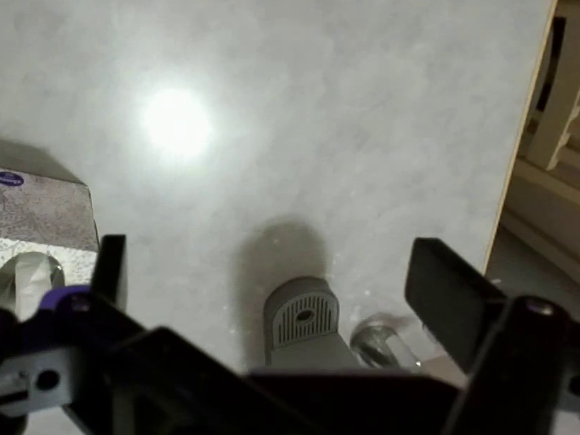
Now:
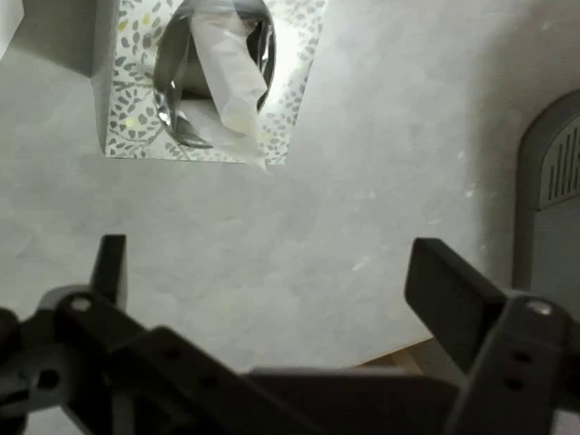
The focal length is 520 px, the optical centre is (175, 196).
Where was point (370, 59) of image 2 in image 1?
[161, 249]
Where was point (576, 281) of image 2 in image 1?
hidden
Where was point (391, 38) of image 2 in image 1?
[175, 239]
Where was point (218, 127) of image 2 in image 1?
hidden
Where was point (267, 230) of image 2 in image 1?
hidden
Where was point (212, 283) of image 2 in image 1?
hidden
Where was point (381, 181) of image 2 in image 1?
[170, 319]
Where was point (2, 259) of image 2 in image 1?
out of view
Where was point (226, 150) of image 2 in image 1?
hidden
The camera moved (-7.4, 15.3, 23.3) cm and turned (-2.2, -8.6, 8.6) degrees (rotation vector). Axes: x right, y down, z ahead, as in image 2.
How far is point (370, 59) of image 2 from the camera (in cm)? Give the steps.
In image 1: (161, 249)
Lens distortion: small
With the camera's turn undone = (161, 249) rotated by (2.2, 8.6, -8.6) degrees = (246, 225)
Disparity in y = 225 − 59 = 166 px
Pixels from centre = 225 − 196 = 29 px
Depth = (focal length × move down − pixels from centre × move ahead) / disparity = (520 × 15.3 − 29 × 23.3) / 166 = (7956 − 675.7) / 166 = 7280.3 / 166 = 43.9 cm
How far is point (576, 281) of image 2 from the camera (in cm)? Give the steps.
In image 1: hidden, so can't triangulate
Estimated depth ≈ 51.2 cm
